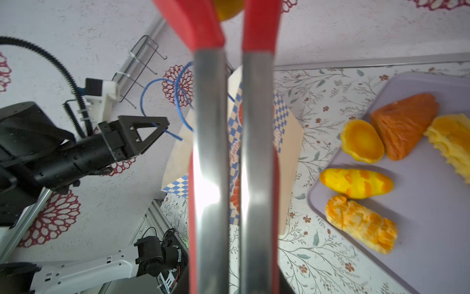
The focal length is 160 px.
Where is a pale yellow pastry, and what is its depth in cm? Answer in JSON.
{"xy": [372, 229], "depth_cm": 28.5}
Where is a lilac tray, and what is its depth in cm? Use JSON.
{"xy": [426, 204], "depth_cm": 29.2}
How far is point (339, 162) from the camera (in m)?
0.40
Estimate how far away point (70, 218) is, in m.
0.60
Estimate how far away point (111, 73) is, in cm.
58.1
